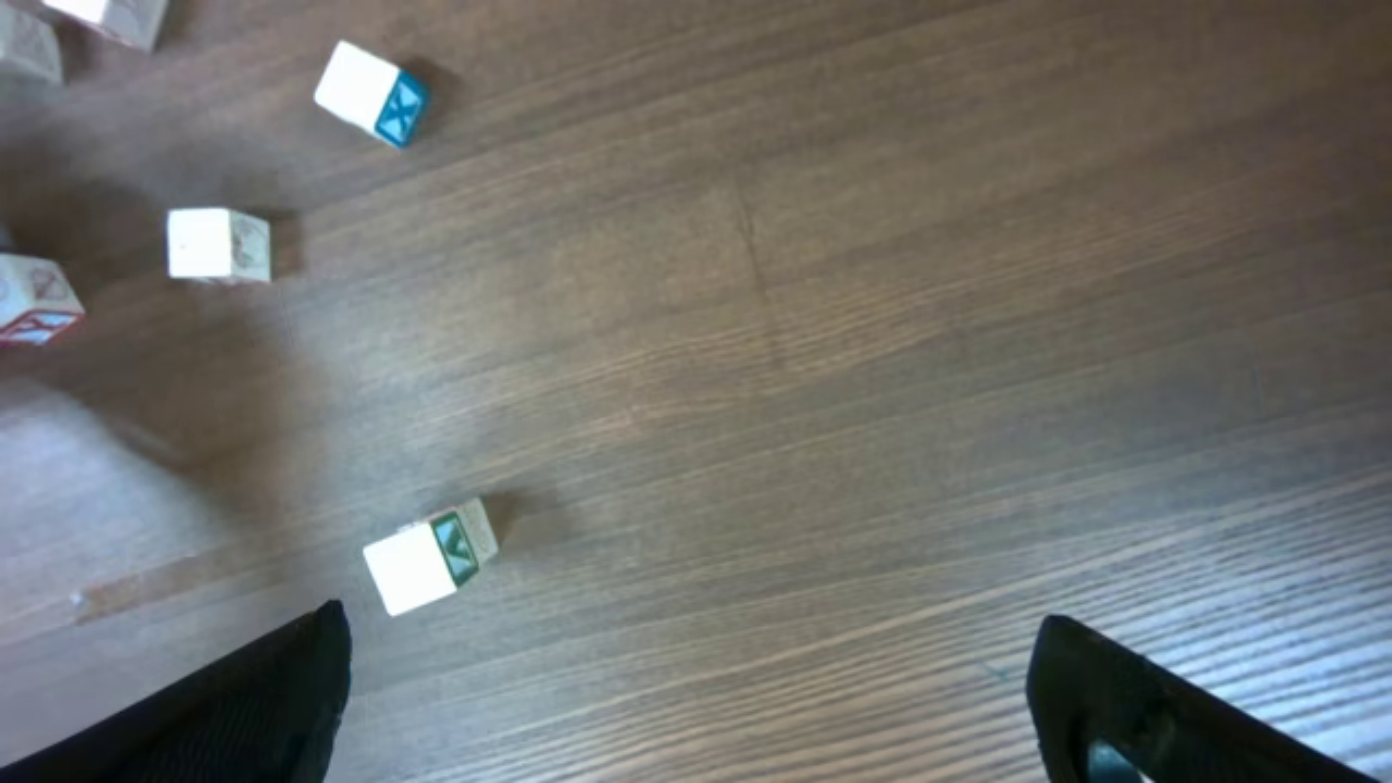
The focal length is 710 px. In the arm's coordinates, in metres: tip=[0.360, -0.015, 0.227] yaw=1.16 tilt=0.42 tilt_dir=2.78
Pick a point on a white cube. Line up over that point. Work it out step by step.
White cube: pixel (220, 238)
Spot straight below the gripper: (703, 461)
Error right in the picture ~ -0.219 m
Error up in the picture ~ 0.102 m
Picture right, in the arm's axes = (cos(yaw), sin(yaw)) = (cos(1.16), sin(1.16)) = (0.399, 0.917)
Picture up, in the arm's axes = (-sin(yaw), cos(yaw)) = (-0.917, 0.399)
Move = error right * picture right + error up * picture up = -0.219 * (0.399, 0.917) + 0.102 * (-0.917, 0.399) = (-0.181, -0.160) m
Target = tip + move = (0.360, -0.015) + (-0.181, -0.160) = (0.179, -0.175) m
Length of the move = sqrt((-0.181)**2 + (-0.160)**2) = 0.242 m
Already lined up (within 0.02 m)? 0.242 >= 0.02, so no
